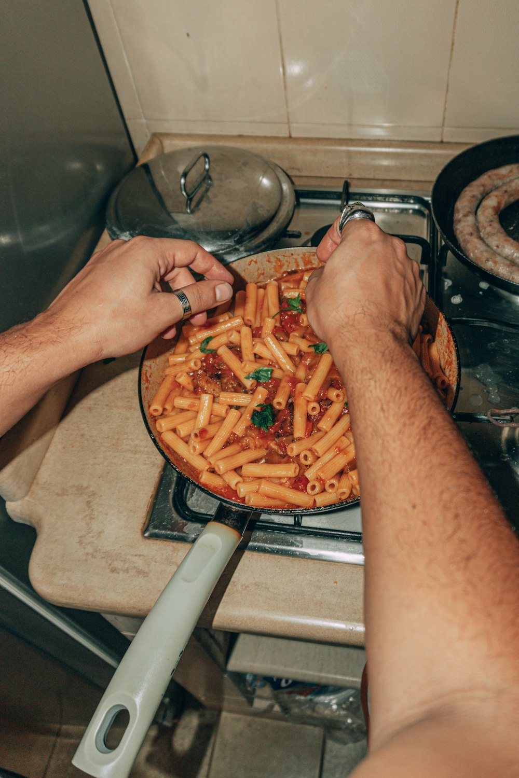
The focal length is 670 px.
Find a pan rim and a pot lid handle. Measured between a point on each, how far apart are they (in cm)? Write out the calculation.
Pan rim: pixel (272, 510), depth ≈ 55.7 cm
Pot lid handle: pixel (197, 180), depth ≈ 79.6 cm
Difference in the image plane ≈ 35.8 cm
Depth difference = 79.6 - 55.7 = 23.9 cm
Straight-line distance = √(difference in the image plane² + depth difference²) = √(35.8² + 23.9²) = 43.0 cm
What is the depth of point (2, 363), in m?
0.59
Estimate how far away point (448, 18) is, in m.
0.74
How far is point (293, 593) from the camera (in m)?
0.60
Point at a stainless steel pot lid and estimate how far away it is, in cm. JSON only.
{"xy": [205, 200], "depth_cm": 78.4}
